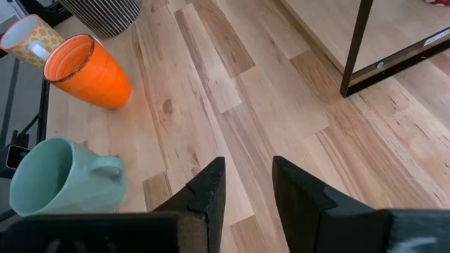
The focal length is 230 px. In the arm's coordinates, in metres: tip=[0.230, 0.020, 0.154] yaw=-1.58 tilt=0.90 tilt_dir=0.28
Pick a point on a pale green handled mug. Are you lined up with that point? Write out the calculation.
Pale green handled mug: pixel (69, 181)
Where the gripper would land if lowered vertically: (289, 212)
Error right in the image ≈ -0.209 m
Error up in the image ≈ 0.024 m
Image right, in the arm's axes = (cos(yaw), sin(yaw)) = (cos(-1.58), sin(-1.58)) = (-0.009, -1.000)
Image up, in the arm's axes = (-sin(yaw), cos(yaw)) = (1.000, -0.009)
Move = error right × image right + error up × image up = -0.209 × (-0.009, -1.000) + 0.024 × (1.000, -0.009) = (0.026, 0.209) m
Target = tip + move = (0.230, 0.020) + (0.026, 0.209) = (0.256, 0.229) m
Distance to move = √(0.026² + 0.209²) = 0.211 m
Lined up (within 0.02 m)? 0.211 ≥ 0.02, so no
